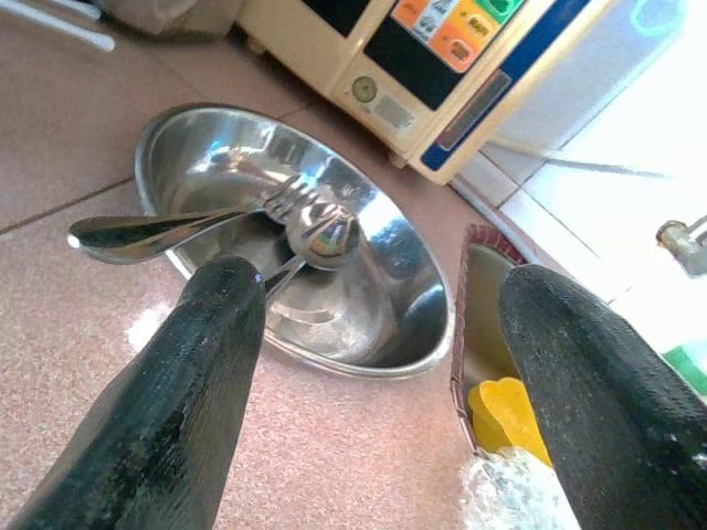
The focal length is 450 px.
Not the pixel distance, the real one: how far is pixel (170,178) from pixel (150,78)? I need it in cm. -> 10.7 centimetres
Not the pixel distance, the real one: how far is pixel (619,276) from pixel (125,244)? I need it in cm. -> 58.5 centimetres
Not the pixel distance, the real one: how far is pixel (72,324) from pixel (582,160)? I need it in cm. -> 51.0 centimetres
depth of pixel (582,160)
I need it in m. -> 0.494 metres
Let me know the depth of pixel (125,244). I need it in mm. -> 119 millimetres
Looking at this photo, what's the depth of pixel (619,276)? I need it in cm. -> 55.4 centimetres
